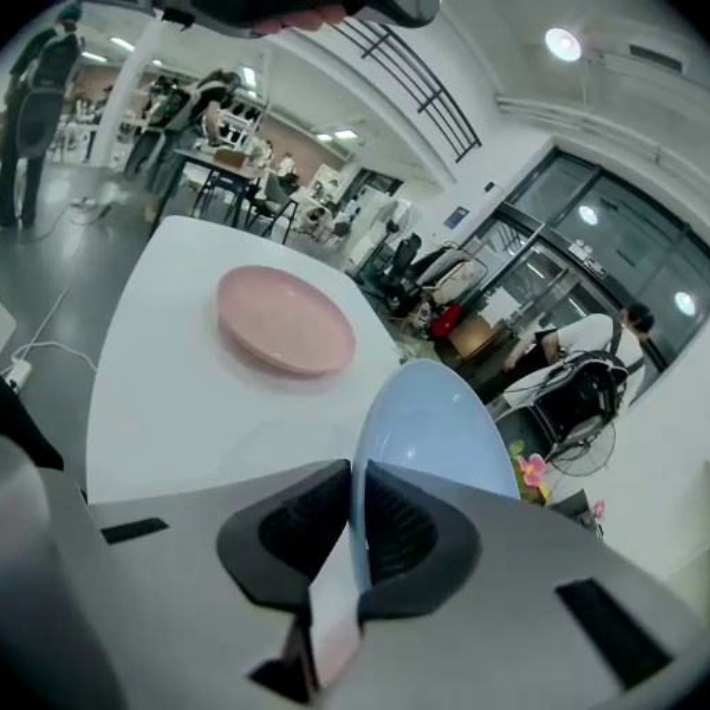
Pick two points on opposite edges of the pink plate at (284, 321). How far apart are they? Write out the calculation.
Physical span ≈ 24.2 cm
Edge pixels: (218, 288), (353, 356)
Apparent span = sqrt((353 - 218)^2 + (356 - 288)^2) = 151 px
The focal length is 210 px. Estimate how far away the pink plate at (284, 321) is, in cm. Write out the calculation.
Distance = focal length * physical span / apparent span = 210 * 24.2 / 151 = 33.7 cm
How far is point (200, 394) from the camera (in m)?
0.198
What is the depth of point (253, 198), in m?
2.652
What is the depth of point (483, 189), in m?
2.995
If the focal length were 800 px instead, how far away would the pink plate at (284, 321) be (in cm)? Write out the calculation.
Distance = focal length * physical span / apparent span = 800 * 24.2 / 151 = 128.2 cm
